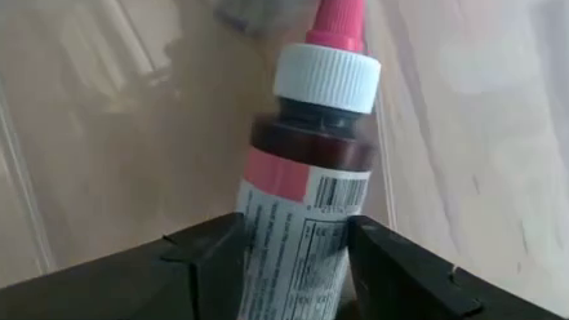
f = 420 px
Operator: Which object has the greater depth, the spot at (492, 200) or the red bottle at (296, 248)?
Robot: the spot at (492, 200)
Operator: Can you tell me which is farther away, the spot at (134, 266) or the spot at (177, 192)?
Robot: the spot at (177, 192)
Operator: Straight-line distance, the red bottle at (296, 248) to the spot at (492, 200)?
Robot: about 89 millimetres
Operator: What depth does the camera see the spot at (85, 229) at?
Robot: about 135 millimetres
Operator: Depth of the spot at (436, 160) from the viewer?
Robot: about 146 millimetres
Operator: Estimate how far from the lens the spot at (387, 119) is.
Robot: about 141 millimetres
Operator: What distance separates the spot at (387, 119) from the spot at (41, 270)?
Robot: about 125 millimetres
